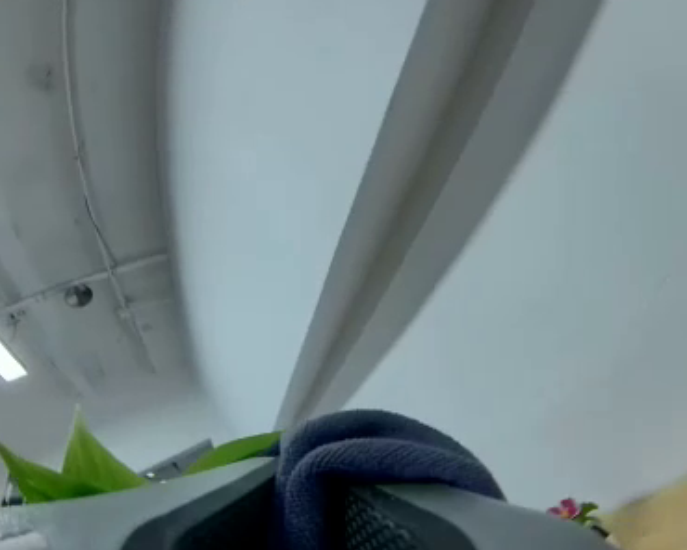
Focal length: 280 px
Question: For the cloth at [353, 458] and point [136, 445], which is farther from the camera? (Use 'absent' if it's out of view.)
Answer: point [136, 445]

